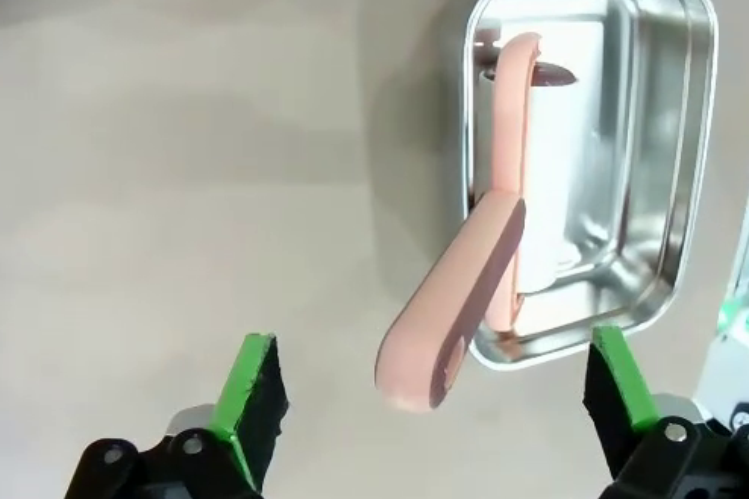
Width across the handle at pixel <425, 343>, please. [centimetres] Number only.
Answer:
2.1
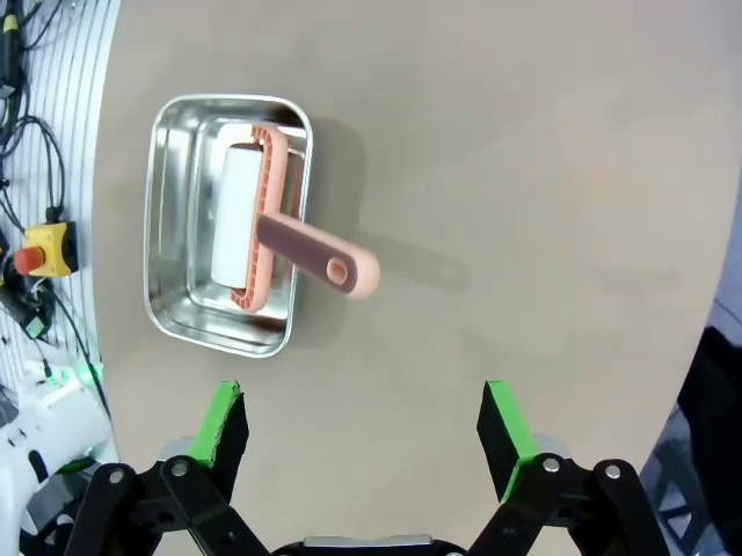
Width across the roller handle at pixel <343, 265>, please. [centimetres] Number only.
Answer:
2.4
